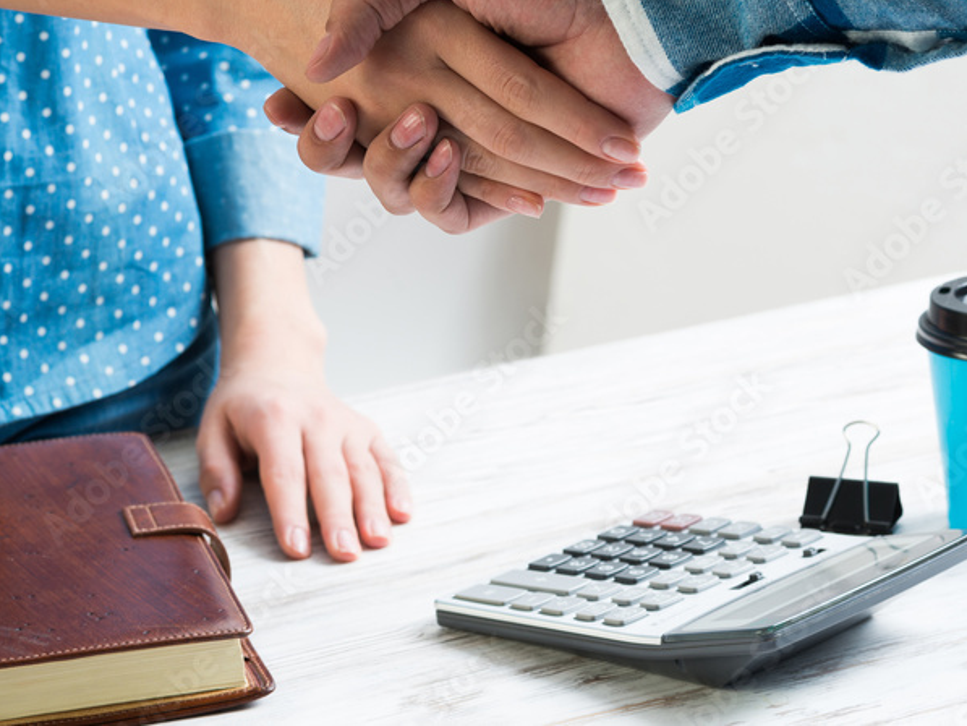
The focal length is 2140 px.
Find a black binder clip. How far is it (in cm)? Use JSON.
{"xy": [852, 498], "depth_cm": 102.6}
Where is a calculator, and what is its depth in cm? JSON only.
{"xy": [703, 590], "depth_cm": 92.4}
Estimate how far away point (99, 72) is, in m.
1.19
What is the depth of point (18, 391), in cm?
115.7
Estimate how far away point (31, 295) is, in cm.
116.4
